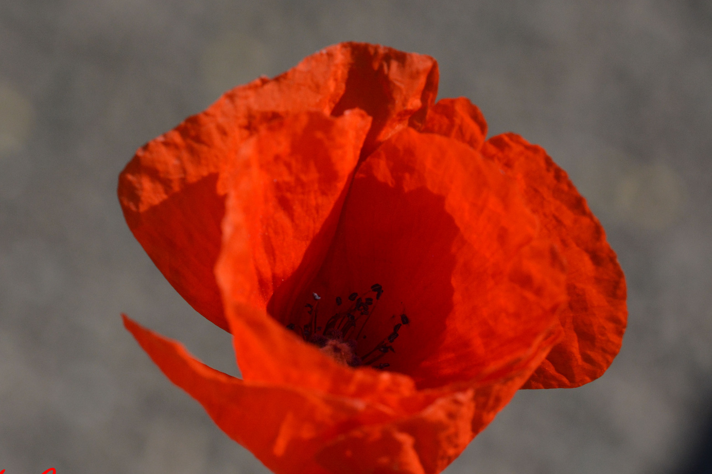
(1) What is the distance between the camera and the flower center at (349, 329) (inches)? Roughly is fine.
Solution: The flower center at (349, 329) sits about 6 in away.
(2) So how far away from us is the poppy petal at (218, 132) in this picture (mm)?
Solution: I'd estimate 133 mm.
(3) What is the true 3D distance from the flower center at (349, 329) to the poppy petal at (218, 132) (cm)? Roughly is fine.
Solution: 4 cm or so.
